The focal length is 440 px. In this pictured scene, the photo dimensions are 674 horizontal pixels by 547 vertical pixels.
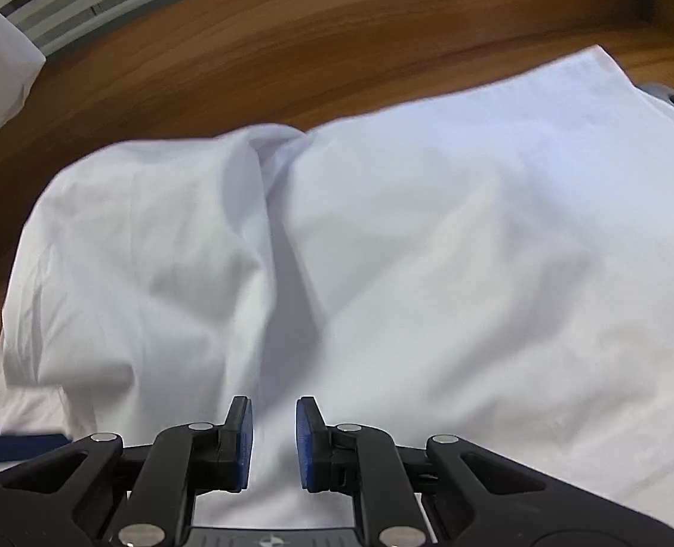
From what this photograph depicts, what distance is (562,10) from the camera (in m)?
0.376

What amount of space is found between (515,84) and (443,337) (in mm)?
229

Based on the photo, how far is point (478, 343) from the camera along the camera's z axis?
19.8 centimetres

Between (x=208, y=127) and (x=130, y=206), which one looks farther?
(x=208, y=127)

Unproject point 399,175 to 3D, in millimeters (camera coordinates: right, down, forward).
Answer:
(37, -56, 252)

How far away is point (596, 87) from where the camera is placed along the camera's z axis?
30.5 centimetres

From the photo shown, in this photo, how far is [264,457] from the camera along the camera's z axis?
18.2 cm

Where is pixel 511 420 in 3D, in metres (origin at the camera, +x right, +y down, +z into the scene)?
(0.078, 0.062, 0.177)

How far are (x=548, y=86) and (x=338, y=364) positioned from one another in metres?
0.279

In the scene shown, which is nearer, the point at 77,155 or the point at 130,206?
the point at 130,206

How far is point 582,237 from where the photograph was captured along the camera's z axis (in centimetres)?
22.8

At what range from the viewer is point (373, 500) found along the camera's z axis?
63 millimetres

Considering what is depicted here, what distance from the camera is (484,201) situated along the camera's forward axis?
9.51 inches

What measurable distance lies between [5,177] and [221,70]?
209 mm

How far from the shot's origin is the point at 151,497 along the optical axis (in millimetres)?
58

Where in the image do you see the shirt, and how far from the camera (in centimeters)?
[405,287], 21.8 centimeters

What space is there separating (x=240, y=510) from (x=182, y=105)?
0.303 metres

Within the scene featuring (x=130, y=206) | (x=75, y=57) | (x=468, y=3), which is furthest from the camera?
(x=468, y=3)
